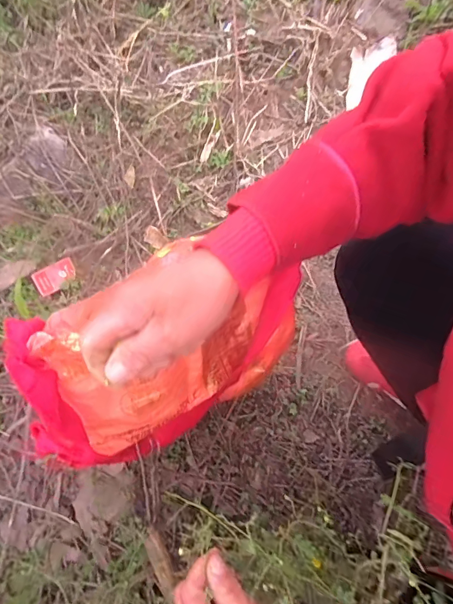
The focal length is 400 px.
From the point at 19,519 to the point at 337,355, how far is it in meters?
0.618

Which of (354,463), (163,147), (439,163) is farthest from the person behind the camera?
(163,147)

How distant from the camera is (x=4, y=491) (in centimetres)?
63.3

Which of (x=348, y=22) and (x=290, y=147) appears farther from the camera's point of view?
(x=348, y=22)

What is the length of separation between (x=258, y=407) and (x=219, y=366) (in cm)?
23.4

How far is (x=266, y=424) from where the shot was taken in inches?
27.90

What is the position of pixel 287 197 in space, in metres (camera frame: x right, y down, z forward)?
(0.040, -0.071, 0.281)

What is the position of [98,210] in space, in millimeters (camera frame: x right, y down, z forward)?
(-272, -191, 816)

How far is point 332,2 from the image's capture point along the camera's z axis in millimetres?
1094

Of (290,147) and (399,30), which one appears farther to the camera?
(399,30)

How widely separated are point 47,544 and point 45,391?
0.437 meters

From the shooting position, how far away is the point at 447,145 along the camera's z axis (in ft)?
0.893

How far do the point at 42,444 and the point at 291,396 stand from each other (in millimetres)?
445

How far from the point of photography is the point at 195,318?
9.99 inches

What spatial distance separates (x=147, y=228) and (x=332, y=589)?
2.216 ft

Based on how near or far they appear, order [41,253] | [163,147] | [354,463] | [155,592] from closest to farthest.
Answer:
[155,592], [354,463], [41,253], [163,147]

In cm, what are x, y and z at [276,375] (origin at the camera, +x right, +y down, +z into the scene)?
(8.6, 13.4, 74.5)

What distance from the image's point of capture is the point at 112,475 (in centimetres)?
66.4

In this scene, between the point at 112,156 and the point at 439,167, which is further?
the point at 112,156

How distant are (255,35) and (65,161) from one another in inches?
23.53

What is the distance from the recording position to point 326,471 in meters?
0.676

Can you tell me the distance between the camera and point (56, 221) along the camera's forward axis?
2.666ft

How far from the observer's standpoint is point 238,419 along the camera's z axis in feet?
2.312
